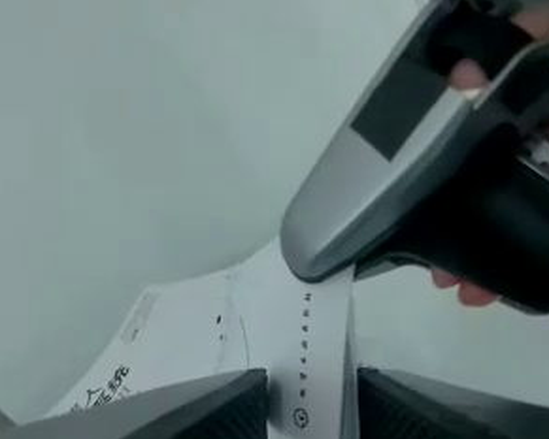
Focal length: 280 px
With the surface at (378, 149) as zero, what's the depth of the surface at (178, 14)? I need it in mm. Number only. 311
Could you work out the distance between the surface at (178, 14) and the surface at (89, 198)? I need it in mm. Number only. 321
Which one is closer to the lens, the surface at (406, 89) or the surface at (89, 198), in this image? surface at (406, 89)
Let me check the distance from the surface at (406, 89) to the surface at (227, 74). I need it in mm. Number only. 455
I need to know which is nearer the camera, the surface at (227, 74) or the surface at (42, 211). surface at (42, 211)
